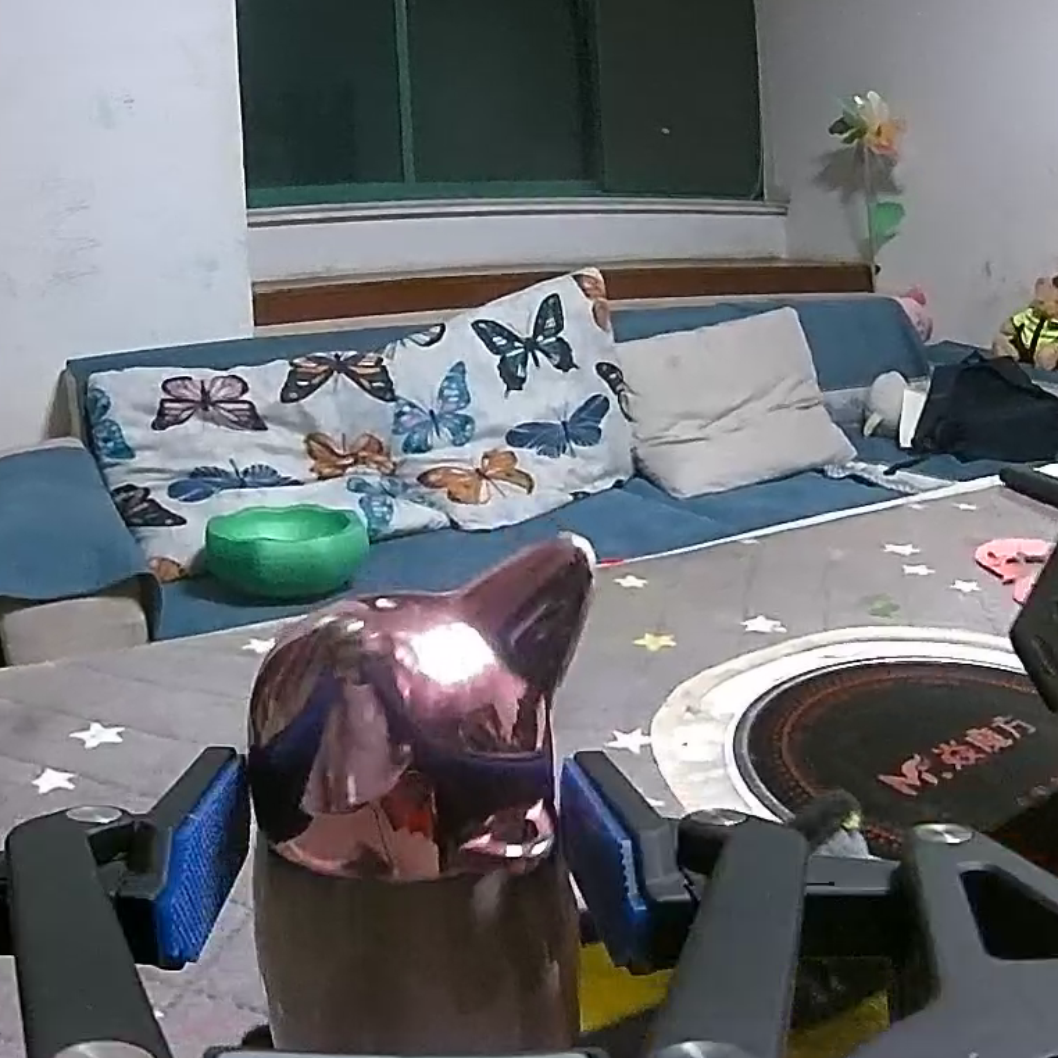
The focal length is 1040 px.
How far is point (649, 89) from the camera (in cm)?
332.7
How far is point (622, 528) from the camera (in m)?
2.072
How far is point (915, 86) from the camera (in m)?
2.833
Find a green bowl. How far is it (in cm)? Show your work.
Location: (289, 549)
Opposite edges: (206, 551), (365, 551)
Apparent span = 365 - 206 = 159 px
Actual span ≈ 26.6 cm
Distance from the camera = focal length × actual span / apparent span = 1040 × 26.6 / 159 = 174.0 cm
